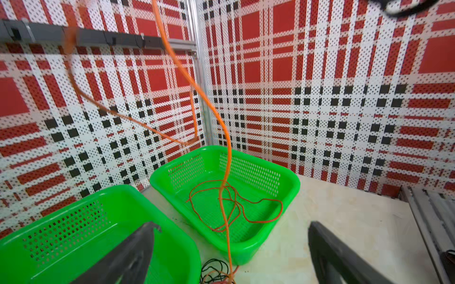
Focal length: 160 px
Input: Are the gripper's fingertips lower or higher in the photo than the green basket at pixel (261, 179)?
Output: lower
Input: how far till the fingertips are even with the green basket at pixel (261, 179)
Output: 0.321 m
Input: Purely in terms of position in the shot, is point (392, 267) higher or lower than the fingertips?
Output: lower
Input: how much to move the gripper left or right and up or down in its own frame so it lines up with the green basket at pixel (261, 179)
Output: right: 0.097 m, then down: 0.232 m
